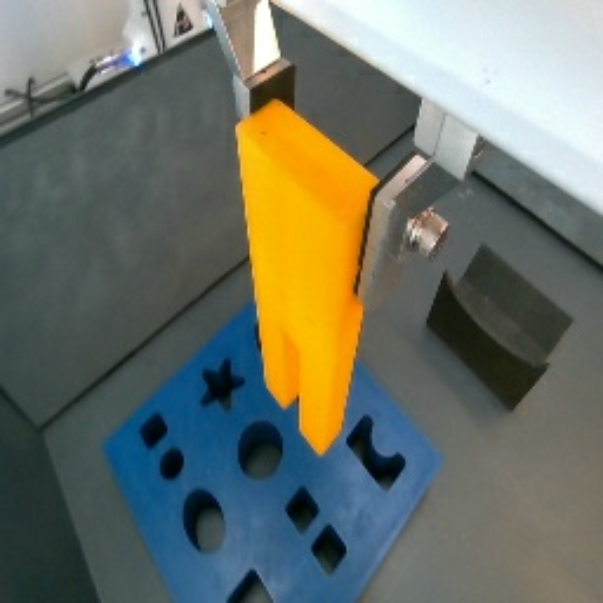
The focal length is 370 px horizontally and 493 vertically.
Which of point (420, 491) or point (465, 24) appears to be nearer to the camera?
point (465, 24)

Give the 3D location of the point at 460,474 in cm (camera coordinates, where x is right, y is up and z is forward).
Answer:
(17.2, -13.3, 37.9)

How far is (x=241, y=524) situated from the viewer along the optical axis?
0.316 meters

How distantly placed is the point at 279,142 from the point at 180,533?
11.05 inches

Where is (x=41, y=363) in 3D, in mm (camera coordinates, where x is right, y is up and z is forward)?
(-278, -49, 401)

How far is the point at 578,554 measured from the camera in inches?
13.54

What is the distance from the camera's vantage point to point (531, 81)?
6.2 cm

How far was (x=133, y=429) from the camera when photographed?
0.356 m

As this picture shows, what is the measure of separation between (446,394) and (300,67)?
0.384 meters

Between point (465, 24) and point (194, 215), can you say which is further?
point (194, 215)

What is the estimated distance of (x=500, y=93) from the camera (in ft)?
0.217

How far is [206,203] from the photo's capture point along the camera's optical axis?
476 millimetres

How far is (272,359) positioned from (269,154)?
106 millimetres

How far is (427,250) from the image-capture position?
0.109 metres

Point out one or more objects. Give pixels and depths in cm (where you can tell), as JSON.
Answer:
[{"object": "dark fixture", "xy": [500, 326]}, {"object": "blue board", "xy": [239, 507], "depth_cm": 32.2}]

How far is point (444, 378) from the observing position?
1.404 ft

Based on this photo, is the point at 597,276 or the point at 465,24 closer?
the point at 465,24
